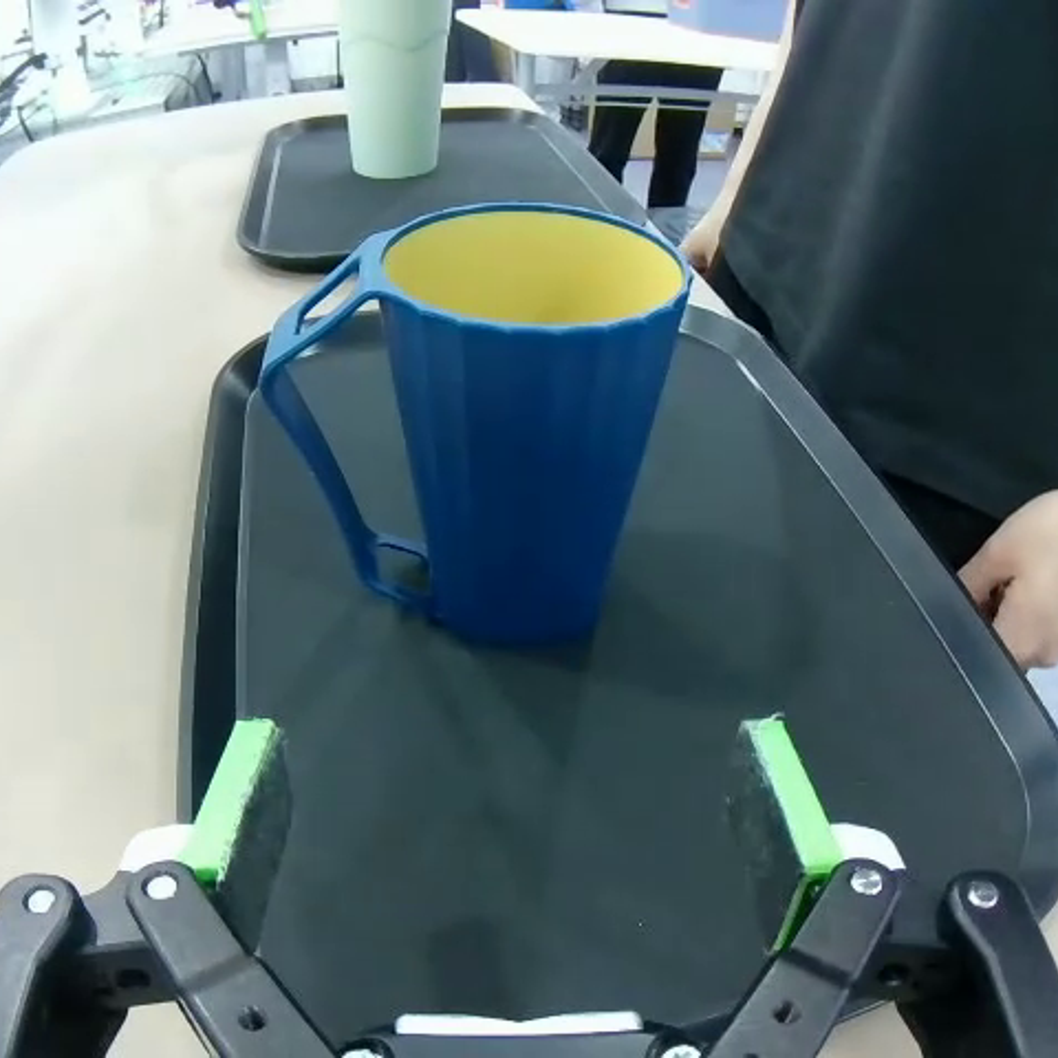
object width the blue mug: 10.2 cm
